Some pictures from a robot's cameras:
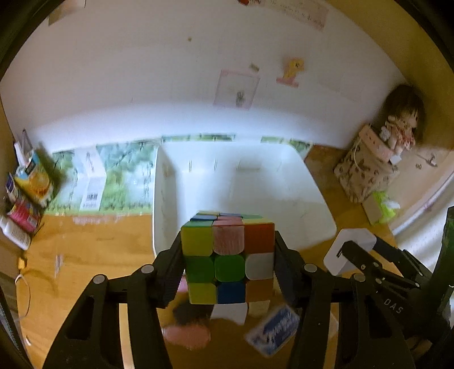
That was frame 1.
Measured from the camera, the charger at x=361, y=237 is 5.9 inches away.
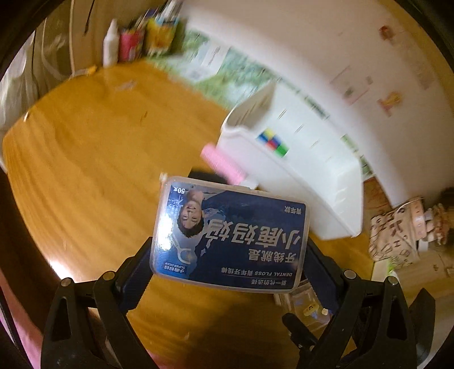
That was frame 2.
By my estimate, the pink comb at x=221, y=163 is 10.5 inches from the camera.
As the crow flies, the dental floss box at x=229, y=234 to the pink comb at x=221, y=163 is 7.3 inches.
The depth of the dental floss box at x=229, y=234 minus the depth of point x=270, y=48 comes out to -7.8 inches.
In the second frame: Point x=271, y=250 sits 3.7 inches from the camera.
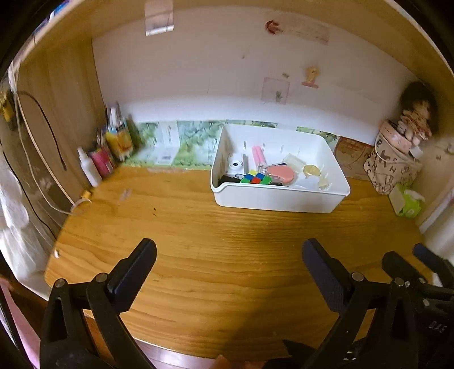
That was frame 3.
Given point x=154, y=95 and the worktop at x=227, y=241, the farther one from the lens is point x=154, y=95.
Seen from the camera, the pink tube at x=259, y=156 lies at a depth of 19.8 inches.
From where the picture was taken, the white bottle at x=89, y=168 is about 15.3 inches away.
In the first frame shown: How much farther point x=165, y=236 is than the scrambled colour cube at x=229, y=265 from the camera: 7.4 inches.
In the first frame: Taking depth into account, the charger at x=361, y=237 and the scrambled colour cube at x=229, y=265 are 6.3 inches apart.
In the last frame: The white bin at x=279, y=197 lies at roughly 13.5 inches from the camera.
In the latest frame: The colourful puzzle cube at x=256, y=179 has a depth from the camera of 14.8 inches.
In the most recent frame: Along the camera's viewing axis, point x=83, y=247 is 11.7 inches out.
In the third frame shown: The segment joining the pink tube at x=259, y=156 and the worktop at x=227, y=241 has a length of 11.0 inches.
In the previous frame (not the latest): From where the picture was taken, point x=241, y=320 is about 7.9 inches away.
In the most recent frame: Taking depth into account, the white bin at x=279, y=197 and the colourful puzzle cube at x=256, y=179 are 2.7 inches apart.
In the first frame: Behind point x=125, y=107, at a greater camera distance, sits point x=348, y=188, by 8.4 inches.
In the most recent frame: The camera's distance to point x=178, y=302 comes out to 9.8 inches.
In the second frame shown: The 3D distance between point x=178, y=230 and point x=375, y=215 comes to 25.2 inches.
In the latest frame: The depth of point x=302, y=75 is 13.8 inches.
